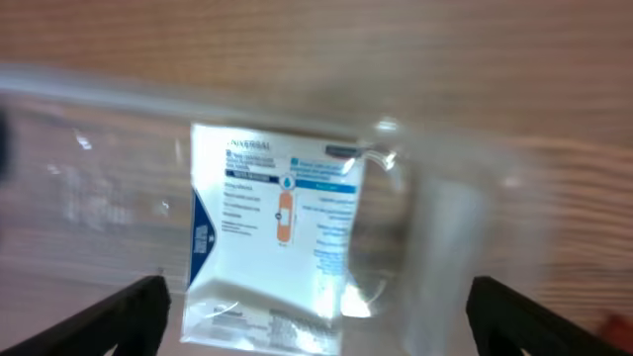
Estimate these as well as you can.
Question: Give the lateral move that would center the gripper on the container at (451,225).
[1] right 82 millimeters
[2] left 82 millimeters
Answer: 1

Question: tcp to the container at (451,225) along the approach axis, how far
[1] 90 millimeters
[2] 51 millimeters
Answer: 1

